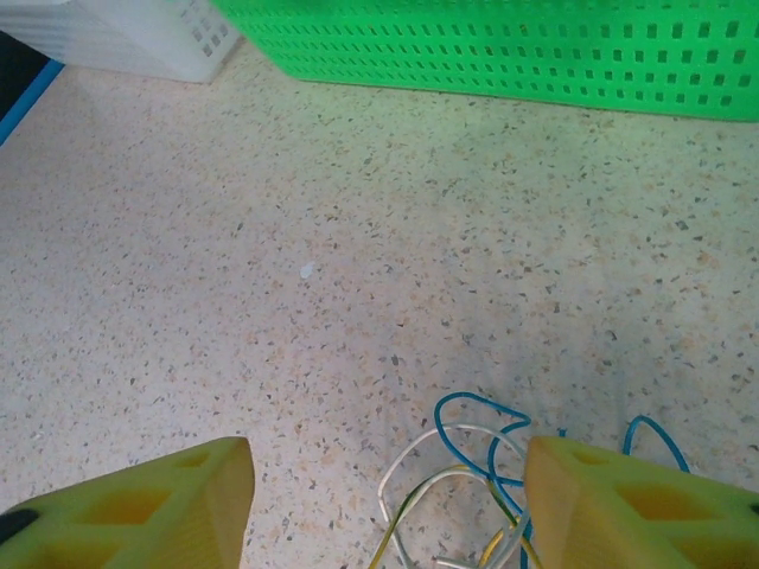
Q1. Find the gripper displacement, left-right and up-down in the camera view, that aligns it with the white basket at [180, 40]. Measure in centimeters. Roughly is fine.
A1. 14 to the left, 9 up

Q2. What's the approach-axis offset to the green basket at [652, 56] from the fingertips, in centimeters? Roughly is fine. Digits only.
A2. 11

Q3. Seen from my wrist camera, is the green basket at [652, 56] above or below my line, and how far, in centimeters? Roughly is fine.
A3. 7 up

